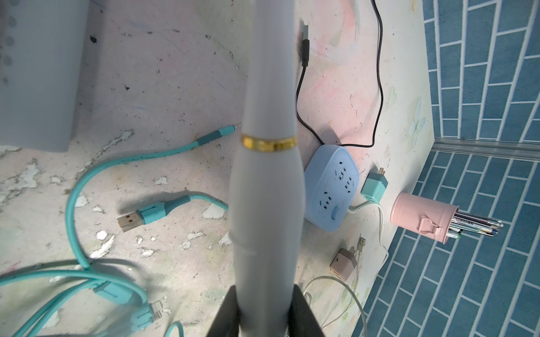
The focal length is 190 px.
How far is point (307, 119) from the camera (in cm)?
22.7
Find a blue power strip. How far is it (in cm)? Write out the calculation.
Location: (332, 176)
Endpoints: (311, 222), (346, 149)
Size in the image = √((346 − 311)² + (222 − 149)²) = 81 px
Real size ≈ 9.9 cm
Distance from the camera = focal length × real size / size in the image = 190 × 9.9 / 81 = 23.2 cm
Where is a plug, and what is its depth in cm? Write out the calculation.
Location: (375, 184)
Endpoints: (366, 180), (385, 188)
Size in the image = √((385 − 366)² + (188 − 180)²) = 21 px
Real size ≈ 3.8 cm
Distance from the camera = focal length × real size / size in the image = 190 × 3.8 / 21 = 34.4 cm
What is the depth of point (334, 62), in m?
0.23
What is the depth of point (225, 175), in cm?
17.8
